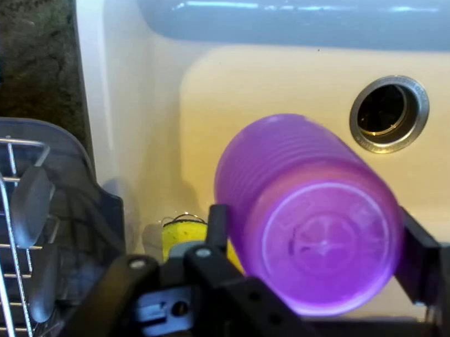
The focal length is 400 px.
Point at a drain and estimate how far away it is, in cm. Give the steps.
Location: (392, 105)
Edges: (366, 149), (412, 79)
Apparent size = sqrt((412 - 366)**2 + (149 - 79)**2) = 84 px
True size ~ 11.4 cm
Distance = focal length * true size / apparent size = 400 * 11.4 / 84 = 54.3 cm
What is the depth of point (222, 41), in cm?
51.6
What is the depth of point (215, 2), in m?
0.483
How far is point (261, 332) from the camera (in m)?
0.082
